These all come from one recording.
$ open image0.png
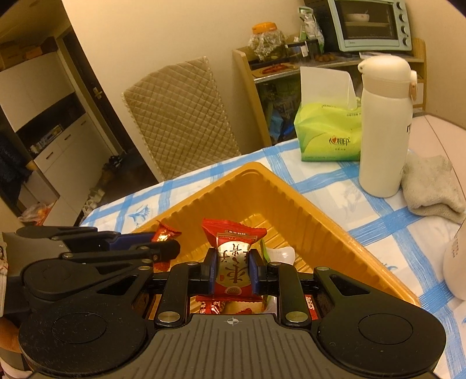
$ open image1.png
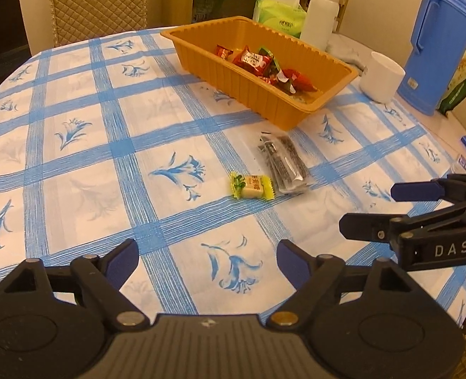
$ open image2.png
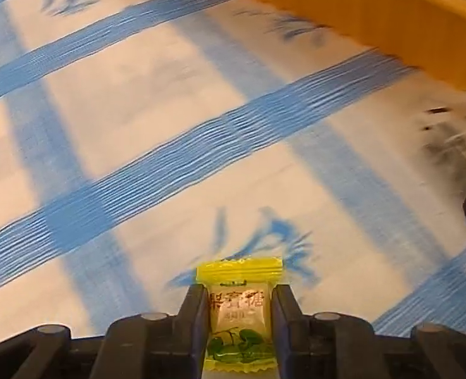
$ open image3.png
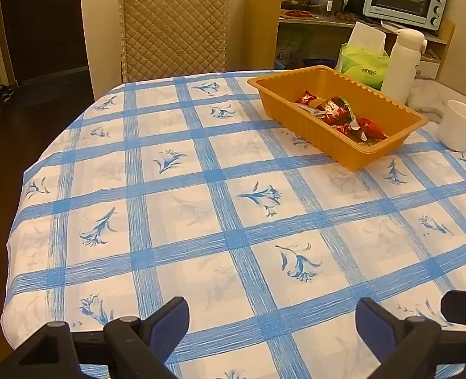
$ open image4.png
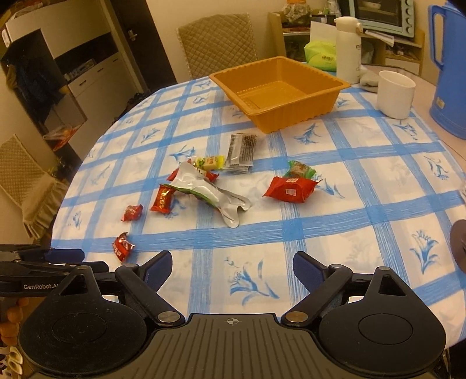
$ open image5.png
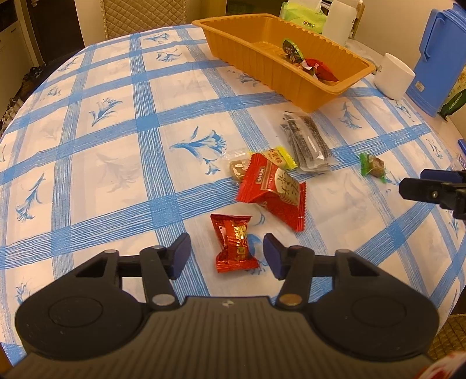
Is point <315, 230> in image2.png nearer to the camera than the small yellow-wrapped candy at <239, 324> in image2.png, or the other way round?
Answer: The nearer one is the small yellow-wrapped candy at <239, 324> in image2.png.
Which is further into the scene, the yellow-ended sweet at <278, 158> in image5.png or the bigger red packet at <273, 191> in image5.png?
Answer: the yellow-ended sweet
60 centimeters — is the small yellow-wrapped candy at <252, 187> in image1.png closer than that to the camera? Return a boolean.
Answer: True
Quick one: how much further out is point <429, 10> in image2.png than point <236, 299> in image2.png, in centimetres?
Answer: Close to 5.4 centimeters.
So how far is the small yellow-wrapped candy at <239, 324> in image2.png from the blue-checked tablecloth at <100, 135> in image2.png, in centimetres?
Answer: I get 13.2 centimeters.
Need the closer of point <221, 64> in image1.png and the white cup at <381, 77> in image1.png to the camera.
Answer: point <221, 64> in image1.png
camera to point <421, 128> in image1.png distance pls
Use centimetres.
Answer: Looks like 46.2 centimeters.
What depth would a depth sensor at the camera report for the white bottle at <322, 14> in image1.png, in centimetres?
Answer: The depth is 46.2 centimeters.
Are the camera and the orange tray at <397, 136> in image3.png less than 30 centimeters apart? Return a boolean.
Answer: False
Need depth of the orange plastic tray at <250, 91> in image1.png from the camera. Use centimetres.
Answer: It's about 33.6 centimeters away.
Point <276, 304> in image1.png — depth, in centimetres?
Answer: Looks like 21.6 centimeters.
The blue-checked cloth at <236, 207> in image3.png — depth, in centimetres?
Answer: 44.1 centimeters or so.
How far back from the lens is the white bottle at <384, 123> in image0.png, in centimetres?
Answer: Around 19.3 centimeters.
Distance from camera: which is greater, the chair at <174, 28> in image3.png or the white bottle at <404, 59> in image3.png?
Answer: That would be the chair.
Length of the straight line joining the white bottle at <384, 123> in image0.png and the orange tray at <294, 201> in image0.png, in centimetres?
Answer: Straight line: 14.4 centimeters.
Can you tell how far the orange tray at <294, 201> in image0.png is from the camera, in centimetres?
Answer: About 23.0 centimeters from the camera.
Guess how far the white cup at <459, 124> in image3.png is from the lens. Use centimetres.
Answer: Close to 53.8 centimeters.
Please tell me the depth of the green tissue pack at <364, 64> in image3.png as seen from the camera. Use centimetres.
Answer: The camera is 74.4 centimeters from the green tissue pack at <364, 64> in image3.png.
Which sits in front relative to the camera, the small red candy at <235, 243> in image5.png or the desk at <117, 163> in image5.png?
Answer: The small red candy is in front.
